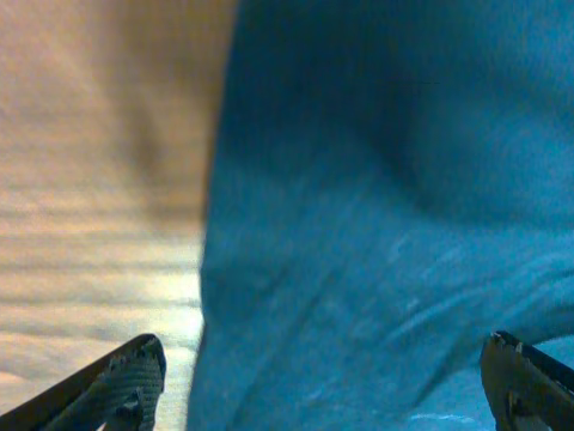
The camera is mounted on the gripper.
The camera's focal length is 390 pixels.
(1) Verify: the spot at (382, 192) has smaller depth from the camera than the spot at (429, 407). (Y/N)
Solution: Y
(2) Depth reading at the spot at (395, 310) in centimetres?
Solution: 15.2 cm
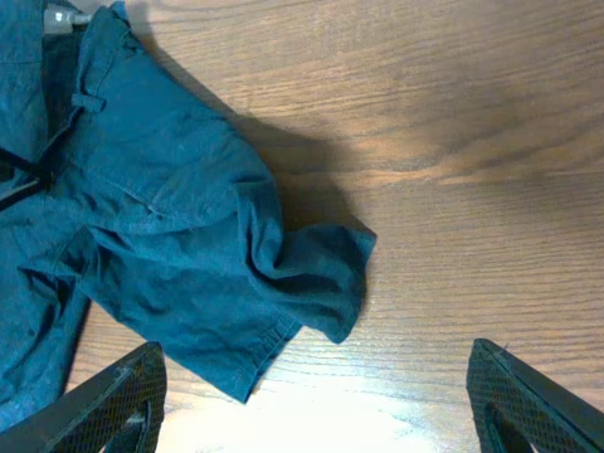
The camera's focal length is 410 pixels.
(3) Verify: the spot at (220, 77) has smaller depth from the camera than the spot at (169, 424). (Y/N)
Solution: N
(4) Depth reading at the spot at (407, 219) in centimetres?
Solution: 32.2 cm
